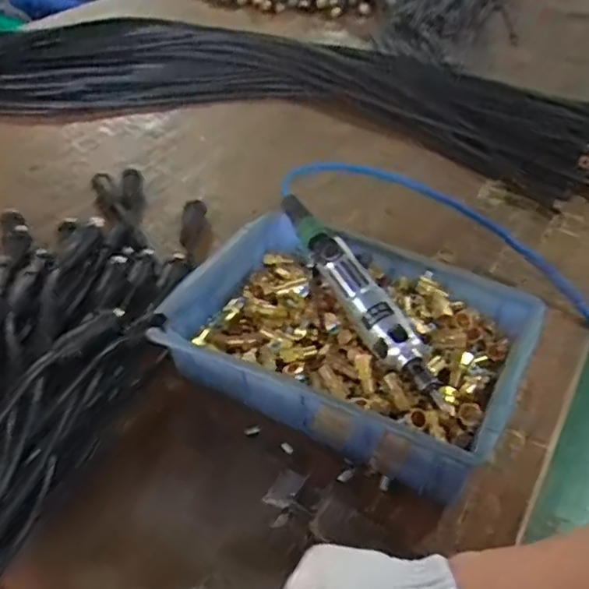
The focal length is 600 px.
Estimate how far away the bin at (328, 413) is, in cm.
56.1
